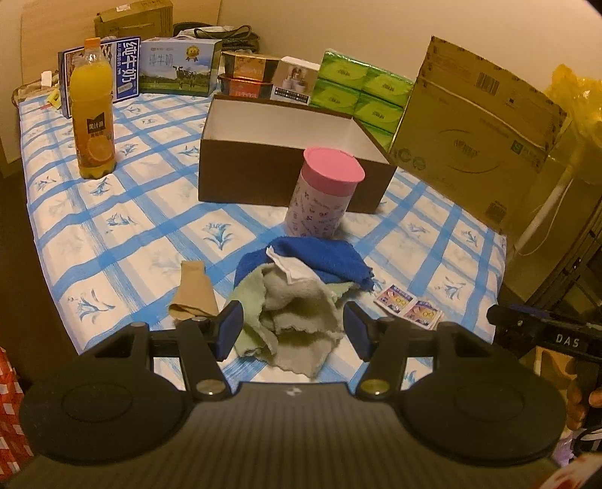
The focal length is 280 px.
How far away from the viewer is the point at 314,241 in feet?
1.24

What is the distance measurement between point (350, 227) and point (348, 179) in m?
0.15

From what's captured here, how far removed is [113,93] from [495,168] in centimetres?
115.0

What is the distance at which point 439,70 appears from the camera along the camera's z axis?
1.775 ft

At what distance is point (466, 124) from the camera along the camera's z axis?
56.4cm

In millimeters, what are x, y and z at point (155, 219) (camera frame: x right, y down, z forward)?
(-217, -29, 406)

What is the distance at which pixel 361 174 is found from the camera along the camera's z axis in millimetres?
380

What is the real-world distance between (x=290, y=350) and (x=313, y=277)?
90 millimetres

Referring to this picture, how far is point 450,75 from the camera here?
0.53 m

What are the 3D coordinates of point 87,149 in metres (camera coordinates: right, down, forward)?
(-0.381, -0.164, 0.399)

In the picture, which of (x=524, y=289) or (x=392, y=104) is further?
(x=524, y=289)

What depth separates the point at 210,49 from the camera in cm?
73.4

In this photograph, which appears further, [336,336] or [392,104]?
[392,104]

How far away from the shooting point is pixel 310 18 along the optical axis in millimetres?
1148

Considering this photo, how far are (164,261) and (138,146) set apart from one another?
1.164 ft

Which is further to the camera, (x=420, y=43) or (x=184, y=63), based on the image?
(x=420, y=43)

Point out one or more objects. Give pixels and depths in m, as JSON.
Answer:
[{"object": "pale green cloths", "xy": [294, 312], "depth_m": 0.291}]

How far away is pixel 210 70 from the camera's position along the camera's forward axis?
2.573 ft
